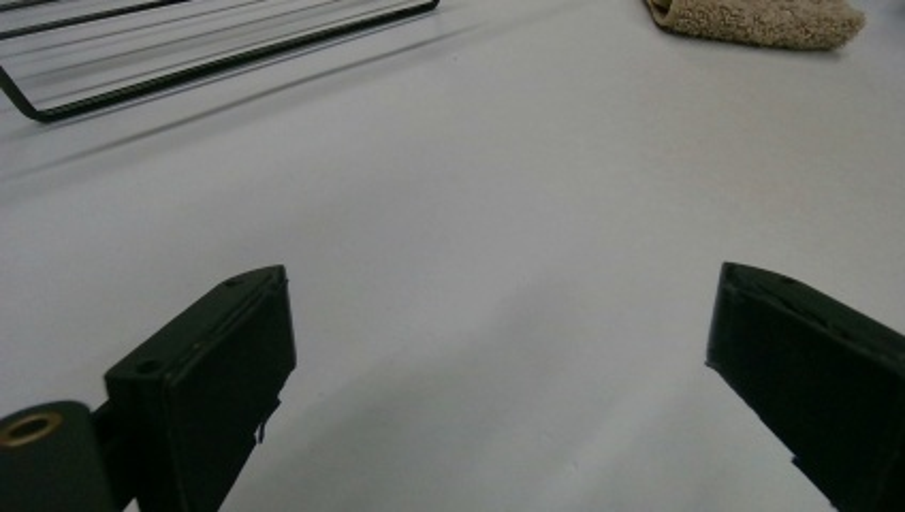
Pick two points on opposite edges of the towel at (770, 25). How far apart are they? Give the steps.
Physical size ≈ 12.8 cm
Edge pixels: (658, 25), (863, 25)
Apparent size = 863 - 658 = 205 px
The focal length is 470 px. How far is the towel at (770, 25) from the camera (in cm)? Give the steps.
Depth = focal length * physical size / apparent size = 470 * 12.8 / 205 = 29.3 cm
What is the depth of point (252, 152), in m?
0.181
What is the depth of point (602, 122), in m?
0.220
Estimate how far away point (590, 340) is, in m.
0.150
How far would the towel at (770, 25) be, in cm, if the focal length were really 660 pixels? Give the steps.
Depth = focal length * physical size / apparent size = 660 * 12.8 / 205 = 41.2 cm
